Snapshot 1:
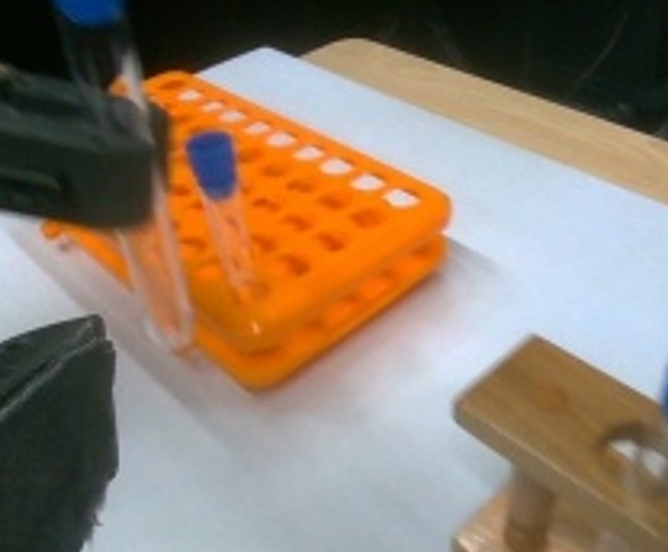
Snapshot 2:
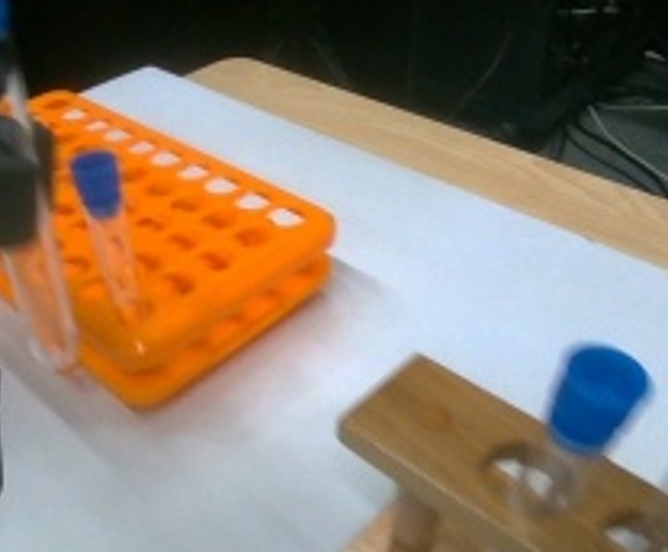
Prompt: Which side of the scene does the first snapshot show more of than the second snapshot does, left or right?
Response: left

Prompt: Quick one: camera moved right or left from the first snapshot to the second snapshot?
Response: right

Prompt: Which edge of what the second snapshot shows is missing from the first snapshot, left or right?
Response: right

